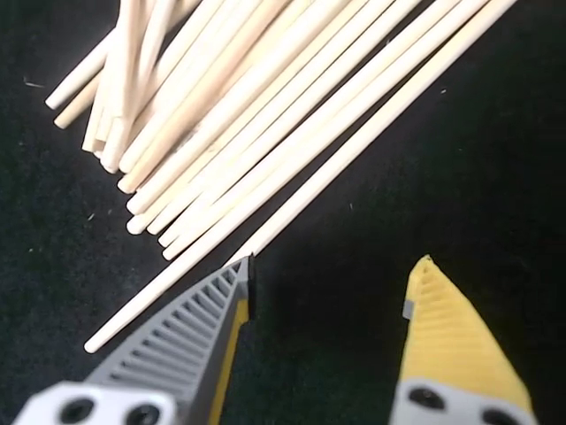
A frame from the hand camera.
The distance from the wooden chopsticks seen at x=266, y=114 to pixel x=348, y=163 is 3.2 cm.
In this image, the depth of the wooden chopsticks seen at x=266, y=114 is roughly 13.6 cm.
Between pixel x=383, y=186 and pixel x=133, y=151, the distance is 8.5 cm.
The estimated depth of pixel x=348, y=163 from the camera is 13.4 cm.
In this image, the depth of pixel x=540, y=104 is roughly 13.1 cm.
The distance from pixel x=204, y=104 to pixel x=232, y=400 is 10.4 cm.
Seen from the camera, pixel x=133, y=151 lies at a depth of 13.5 cm.
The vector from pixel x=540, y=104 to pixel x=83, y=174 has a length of 15.9 cm.
